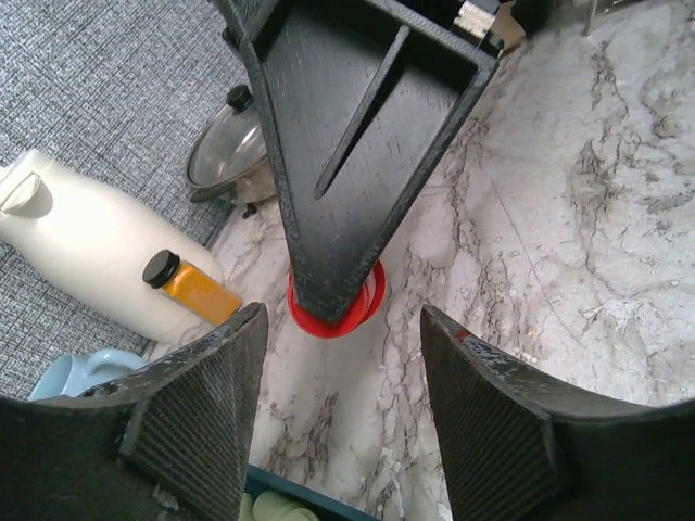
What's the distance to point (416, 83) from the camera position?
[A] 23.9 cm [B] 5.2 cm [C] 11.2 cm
C
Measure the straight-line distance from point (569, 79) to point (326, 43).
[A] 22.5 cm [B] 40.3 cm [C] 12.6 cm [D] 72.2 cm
B
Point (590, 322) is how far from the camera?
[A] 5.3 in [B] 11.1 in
B
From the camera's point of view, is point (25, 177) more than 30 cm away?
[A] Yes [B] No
A
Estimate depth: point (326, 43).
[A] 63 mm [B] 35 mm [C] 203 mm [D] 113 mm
D
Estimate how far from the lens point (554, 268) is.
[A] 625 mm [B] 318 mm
B
